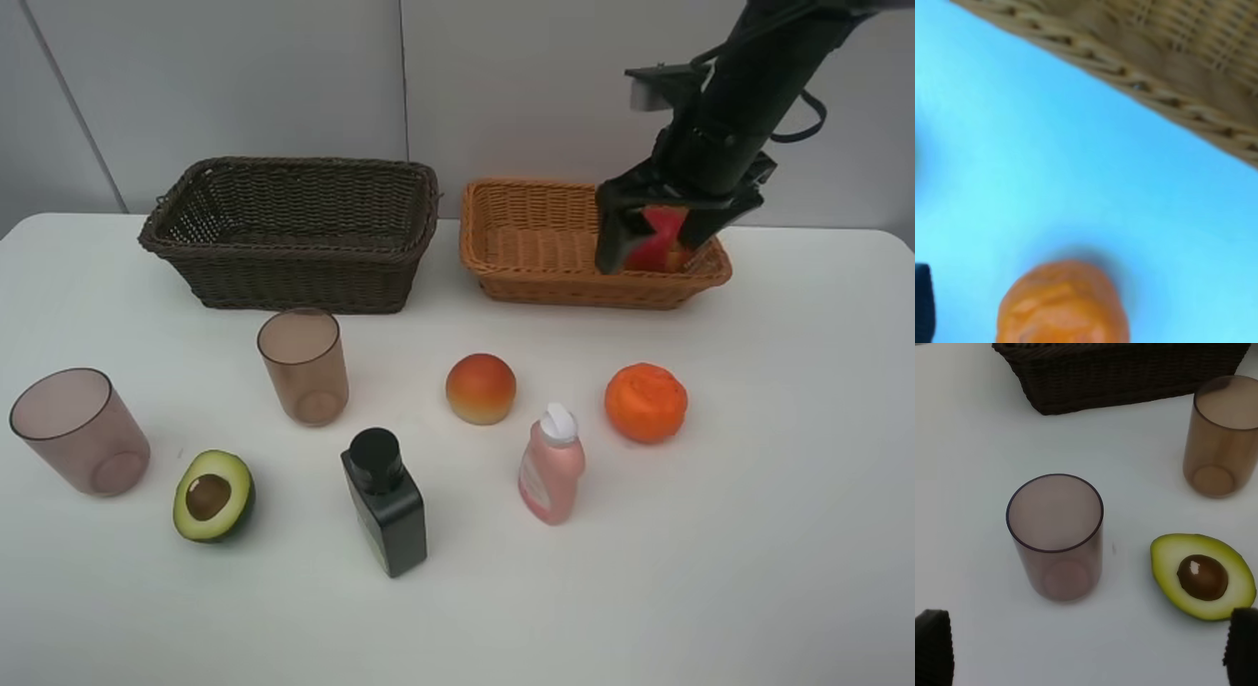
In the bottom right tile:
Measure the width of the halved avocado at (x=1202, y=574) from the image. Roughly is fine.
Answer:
8 cm.
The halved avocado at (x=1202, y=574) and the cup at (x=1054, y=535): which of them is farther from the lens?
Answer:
The cup.
